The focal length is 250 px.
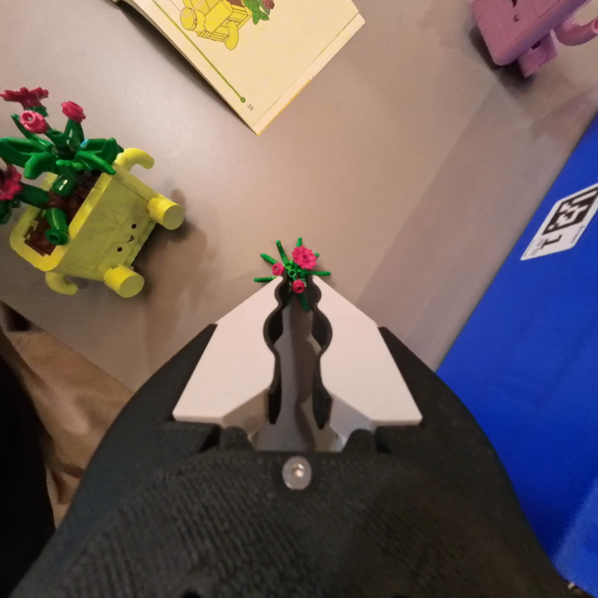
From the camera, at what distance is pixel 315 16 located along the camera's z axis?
0.527 ft

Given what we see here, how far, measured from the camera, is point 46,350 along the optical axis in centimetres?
20.1

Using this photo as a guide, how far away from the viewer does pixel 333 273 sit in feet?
0.536

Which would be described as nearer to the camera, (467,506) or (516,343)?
(467,506)

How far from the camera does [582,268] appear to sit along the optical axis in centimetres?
10.1

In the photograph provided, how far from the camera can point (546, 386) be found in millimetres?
86

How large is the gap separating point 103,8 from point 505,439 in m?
0.329

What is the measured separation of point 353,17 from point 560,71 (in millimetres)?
138

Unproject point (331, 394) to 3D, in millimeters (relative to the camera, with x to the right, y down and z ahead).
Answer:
(9, 26, 69)

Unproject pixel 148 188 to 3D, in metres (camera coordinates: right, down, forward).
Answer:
(-0.086, -0.063, 0.144)

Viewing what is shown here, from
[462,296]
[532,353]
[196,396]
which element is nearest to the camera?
[196,396]

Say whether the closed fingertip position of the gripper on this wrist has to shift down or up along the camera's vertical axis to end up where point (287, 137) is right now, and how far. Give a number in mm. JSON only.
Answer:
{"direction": "up", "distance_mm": 92}

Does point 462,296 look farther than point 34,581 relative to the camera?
Yes

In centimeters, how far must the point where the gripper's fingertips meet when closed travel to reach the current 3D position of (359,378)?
8.9

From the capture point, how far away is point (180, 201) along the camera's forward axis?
0.546 feet

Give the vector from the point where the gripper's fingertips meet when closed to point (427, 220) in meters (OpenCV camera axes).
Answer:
(0.083, -0.037, 0.010)

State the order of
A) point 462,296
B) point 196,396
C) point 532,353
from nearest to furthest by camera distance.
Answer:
point 196,396, point 532,353, point 462,296

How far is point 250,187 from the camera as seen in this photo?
0.166 m

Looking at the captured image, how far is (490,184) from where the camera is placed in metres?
0.162

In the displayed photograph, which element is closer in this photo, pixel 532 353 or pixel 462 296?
pixel 532 353

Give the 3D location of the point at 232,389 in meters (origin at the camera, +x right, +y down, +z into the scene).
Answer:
(-0.019, 0.025, 0.071)

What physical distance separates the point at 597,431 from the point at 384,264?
11.5cm

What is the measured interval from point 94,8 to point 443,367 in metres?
0.328

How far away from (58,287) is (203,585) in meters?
0.167

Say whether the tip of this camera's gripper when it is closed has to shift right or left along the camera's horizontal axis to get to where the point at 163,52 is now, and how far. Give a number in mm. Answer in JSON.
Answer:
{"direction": "left", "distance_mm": 90}

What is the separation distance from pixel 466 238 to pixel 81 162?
0.702 feet

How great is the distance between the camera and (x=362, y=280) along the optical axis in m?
0.163
